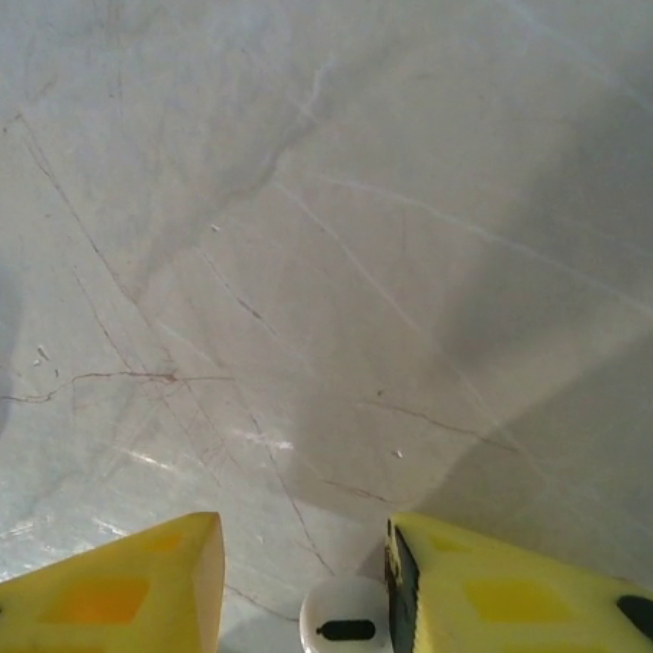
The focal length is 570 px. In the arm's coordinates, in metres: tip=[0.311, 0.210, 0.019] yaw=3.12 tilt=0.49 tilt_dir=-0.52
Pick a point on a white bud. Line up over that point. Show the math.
White bud: at (349, 632)
Where the gripper would land: (324, 517)
Gap right in the picture ≈ 0.007 m
Gap up in the picture ≈ -0.015 m
Picture right, in the arm's axes = (cos(yaw), sin(yaw)) = (cos(3.12), sin(3.12)) = (-1.000, 0.022)
Picture up, in the arm's axes = (-sin(yaw), cos(yaw)) = (-0.022, -1.000)
Move = gap right × picture right + gap up × picture up = 0.007 × (-1.000, 0.022) + (-0.015) × (-0.022, -1.000) = (-0.007, 0.015) m
Goal = tip + move = (0.311, 0.210) + (-0.007, 0.015) = (0.304, 0.225) m
Length of the move = √((-0.007)² + 0.015²) = 0.017 m
Already lined up (within 0.02 m)? 0.017 < 0.02, so yes
